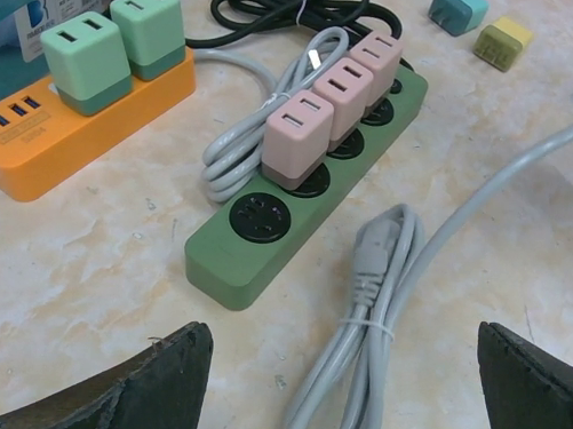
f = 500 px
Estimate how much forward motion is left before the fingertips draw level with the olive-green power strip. 112 mm
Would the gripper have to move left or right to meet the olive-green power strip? left
